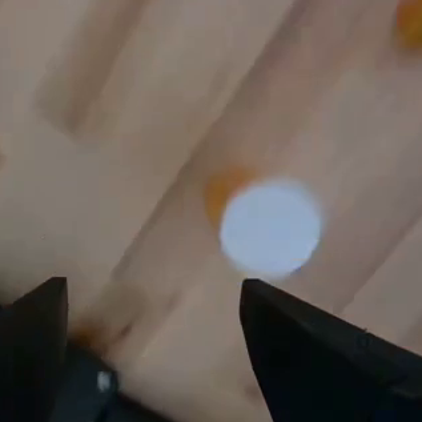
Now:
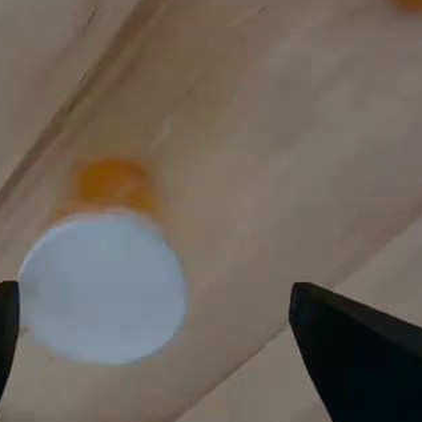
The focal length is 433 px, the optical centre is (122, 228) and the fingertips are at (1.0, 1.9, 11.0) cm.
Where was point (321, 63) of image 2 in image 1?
[364, 95]
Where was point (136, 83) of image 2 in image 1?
[251, 117]
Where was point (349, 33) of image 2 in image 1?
[379, 73]
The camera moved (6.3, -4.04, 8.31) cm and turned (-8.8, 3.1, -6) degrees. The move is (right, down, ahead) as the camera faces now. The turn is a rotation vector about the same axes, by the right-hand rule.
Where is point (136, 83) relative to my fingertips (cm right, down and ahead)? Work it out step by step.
Same point in image 1: (251, 117)
Lens distortion: small
With the camera's turn undone = (251, 117) rotated by (8.8, -3.1, 6) degrees = (246, 59)
Parallax in x = 246 − 136 = 110 px
Pixels from centre = 246 − 122 = 124 px
Depth = (focal length × move right − pixels from centre × move ahead) ÷ parallax = (433 × 6.3 − 124 × 8.31) ÷ 110 = (2727.9 − 1030.44) ÷ 110 = 1697.46 ÷ 110 = 15.4 cm
Right of the camera = (x − centre x) × depth ÷ focal length = (136 − 122) × 15.4 ÷ 433 = 0.5 cm
Down from the camera = (y − centre y) × depth ÷ focal length = (83 − 228) × 15.4 ÷ 433 = -5.2 cm
Offset = (right, down, depth) − fingertips = (0.5, -5.2, 15.4) − (1.0, 1.9, 11.0) = (-0.5, -7.1, 4.4) cm
Would closing now pinch that exact spot? no
